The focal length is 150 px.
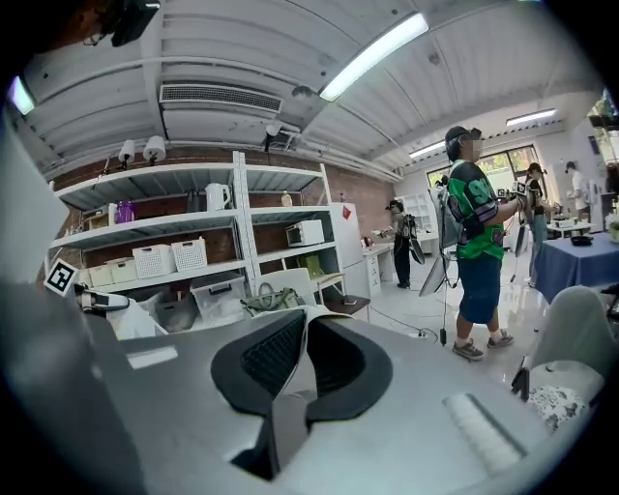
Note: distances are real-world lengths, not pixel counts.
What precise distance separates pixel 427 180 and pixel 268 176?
4.584m

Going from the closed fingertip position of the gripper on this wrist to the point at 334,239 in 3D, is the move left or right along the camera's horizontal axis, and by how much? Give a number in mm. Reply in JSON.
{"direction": "right", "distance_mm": 309}

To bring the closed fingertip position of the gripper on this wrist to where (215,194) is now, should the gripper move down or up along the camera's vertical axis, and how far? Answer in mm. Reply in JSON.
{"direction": "up", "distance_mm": 450}

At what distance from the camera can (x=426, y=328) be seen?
3.717 feet

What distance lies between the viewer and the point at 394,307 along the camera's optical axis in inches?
67.03

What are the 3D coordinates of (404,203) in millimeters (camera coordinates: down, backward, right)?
(-1137, -3733, 2818)

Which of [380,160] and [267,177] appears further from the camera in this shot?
[380,160]

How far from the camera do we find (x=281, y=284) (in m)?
1.133

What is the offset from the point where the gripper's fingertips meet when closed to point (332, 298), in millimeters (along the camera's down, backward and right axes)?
(639, -1620, 306)

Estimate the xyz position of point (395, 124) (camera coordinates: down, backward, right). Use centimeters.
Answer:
(-213.2, -196.7, 156.7)

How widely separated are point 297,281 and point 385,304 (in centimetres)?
150.0

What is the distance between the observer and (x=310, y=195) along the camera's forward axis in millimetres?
2366

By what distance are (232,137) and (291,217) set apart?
4.285ft

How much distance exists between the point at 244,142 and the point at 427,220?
15.547 feet

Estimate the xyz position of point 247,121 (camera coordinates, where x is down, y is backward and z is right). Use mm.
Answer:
(-1391, -1318, -698)

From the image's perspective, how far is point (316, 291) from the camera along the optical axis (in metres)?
1.491

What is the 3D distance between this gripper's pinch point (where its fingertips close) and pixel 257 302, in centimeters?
104.8

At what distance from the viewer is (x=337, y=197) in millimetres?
2718

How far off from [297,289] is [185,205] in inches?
61.72

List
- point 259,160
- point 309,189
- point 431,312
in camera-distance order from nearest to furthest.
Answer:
point 431,312 < point 259,160 < point 309,189

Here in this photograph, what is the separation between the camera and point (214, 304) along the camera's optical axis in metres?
0.960

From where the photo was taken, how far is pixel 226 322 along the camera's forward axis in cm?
96.6

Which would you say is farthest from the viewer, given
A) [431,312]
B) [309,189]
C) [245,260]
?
[309,189]

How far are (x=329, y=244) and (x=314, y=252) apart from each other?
0.376 meters

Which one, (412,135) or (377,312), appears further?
(412,135)

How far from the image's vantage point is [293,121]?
181.3 cm

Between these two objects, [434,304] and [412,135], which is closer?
[434,304]
